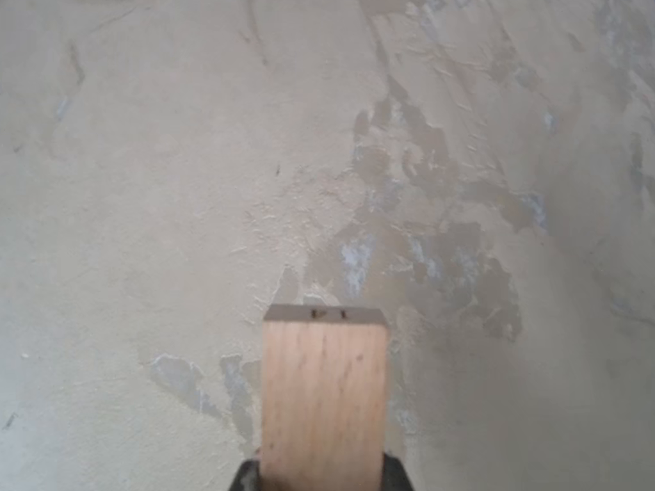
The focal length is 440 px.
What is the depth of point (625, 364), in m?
0.225
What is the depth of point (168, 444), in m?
0.174
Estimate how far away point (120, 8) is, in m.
0.192
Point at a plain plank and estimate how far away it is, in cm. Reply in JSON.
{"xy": [325, 346], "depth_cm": 8.7}
